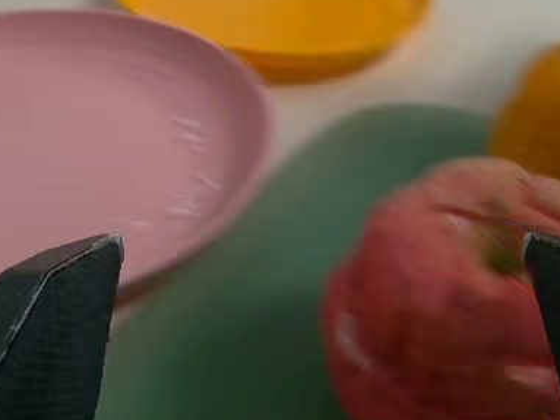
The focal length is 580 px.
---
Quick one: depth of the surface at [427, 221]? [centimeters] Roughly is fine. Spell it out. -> Thirteen centimetres
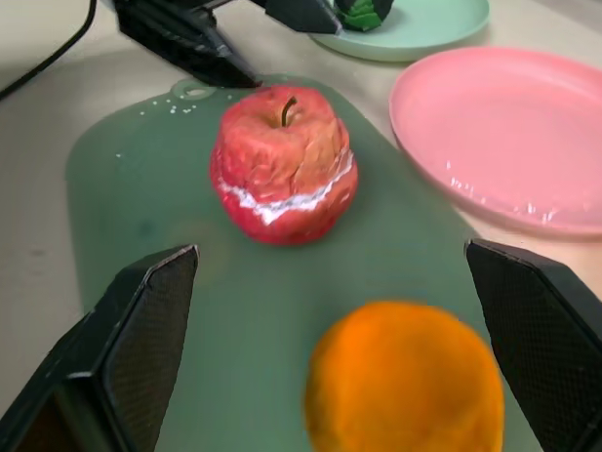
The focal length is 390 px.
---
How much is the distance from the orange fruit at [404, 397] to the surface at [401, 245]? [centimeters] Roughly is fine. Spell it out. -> Eleven centimetres
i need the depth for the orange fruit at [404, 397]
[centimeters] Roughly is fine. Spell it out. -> Twelve centimetres
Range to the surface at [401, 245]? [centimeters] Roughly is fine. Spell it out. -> Twenty-two centimetres
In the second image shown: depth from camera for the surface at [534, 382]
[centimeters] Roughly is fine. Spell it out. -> Seven centimetres
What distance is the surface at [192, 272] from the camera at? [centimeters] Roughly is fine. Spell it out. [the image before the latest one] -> Twenty centimetres
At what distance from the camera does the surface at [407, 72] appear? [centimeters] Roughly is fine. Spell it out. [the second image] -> Thirty-one centimetres
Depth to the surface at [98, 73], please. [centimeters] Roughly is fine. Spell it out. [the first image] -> Twenty-nine centimetres
